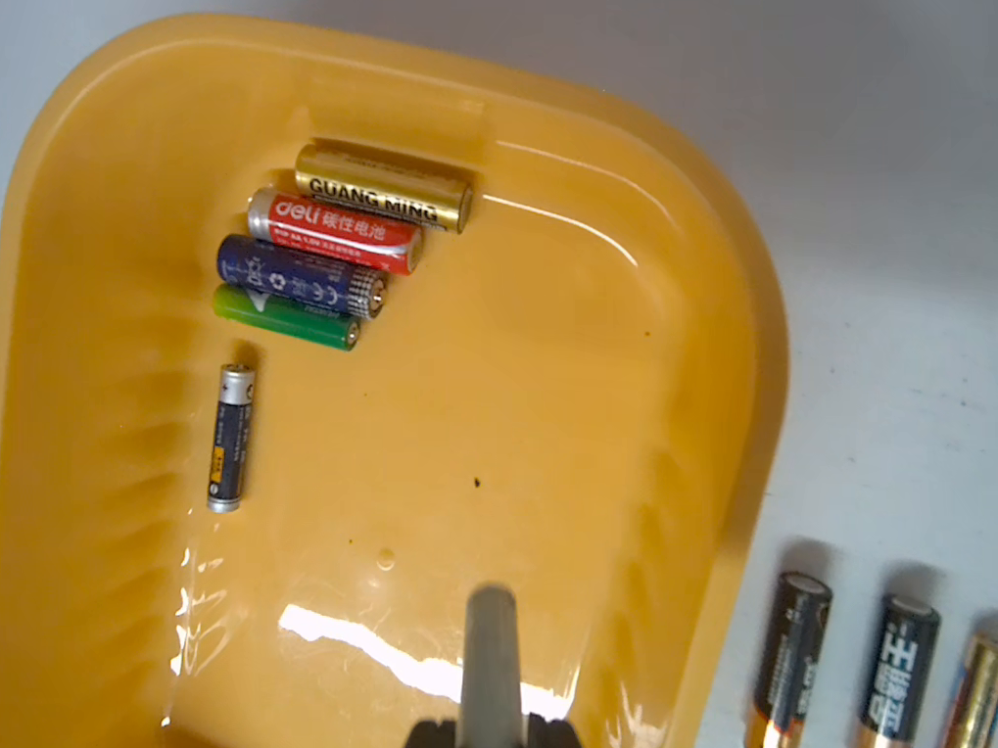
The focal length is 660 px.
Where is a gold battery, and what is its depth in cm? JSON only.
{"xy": [359, 176], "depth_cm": 17.7}
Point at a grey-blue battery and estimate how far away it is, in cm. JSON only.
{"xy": [308, 278], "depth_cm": 18.2}
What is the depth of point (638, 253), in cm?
17.8
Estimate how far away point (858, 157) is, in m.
0.17
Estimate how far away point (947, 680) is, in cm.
18.1
